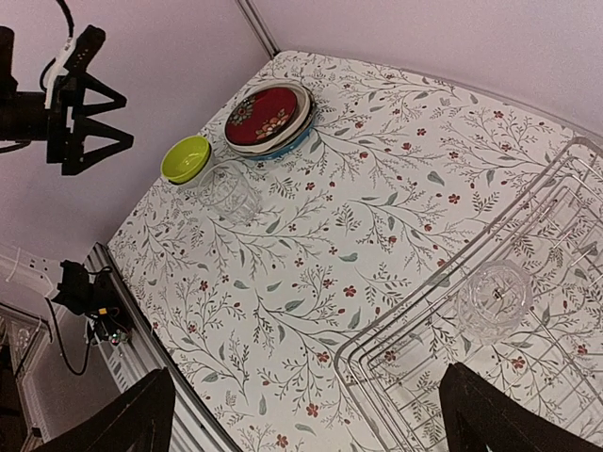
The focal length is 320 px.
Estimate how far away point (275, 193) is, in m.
0.560
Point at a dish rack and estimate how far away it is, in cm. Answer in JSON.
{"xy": [390, 367], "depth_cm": 35.9}
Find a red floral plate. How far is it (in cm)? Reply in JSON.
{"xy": [258, 118], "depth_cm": 61.3}
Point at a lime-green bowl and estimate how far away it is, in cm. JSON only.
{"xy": [183, 162], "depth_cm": 63.8}
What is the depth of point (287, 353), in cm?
41.8
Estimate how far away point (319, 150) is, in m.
0.569
